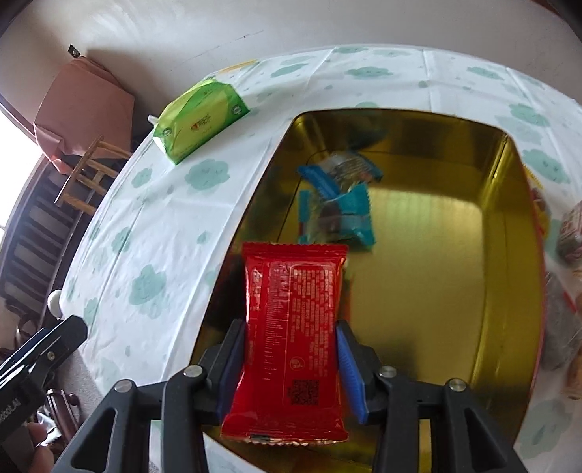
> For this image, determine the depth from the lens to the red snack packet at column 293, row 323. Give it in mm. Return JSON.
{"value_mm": 114}
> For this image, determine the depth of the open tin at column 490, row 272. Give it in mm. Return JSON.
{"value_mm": 123}
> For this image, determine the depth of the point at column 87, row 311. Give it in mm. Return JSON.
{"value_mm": 261}
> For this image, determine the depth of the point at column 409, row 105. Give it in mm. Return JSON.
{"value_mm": 223}
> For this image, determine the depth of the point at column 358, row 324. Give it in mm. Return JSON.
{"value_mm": 142}
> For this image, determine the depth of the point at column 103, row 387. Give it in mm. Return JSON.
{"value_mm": 186}
